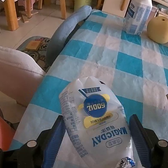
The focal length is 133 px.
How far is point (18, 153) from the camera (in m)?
0.060
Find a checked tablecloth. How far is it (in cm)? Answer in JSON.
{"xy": [134, 64], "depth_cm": 25.8}
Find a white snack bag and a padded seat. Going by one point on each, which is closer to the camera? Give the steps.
White snack bag: at (93, 124), depth ~ 10.7 cm
Padded seat: at (4, 64), depth ~ 20.0 cm
Depths: 10.7 < 20.0
Closer to the camera: white snack bag
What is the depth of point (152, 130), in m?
0.086
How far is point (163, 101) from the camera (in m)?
0.214
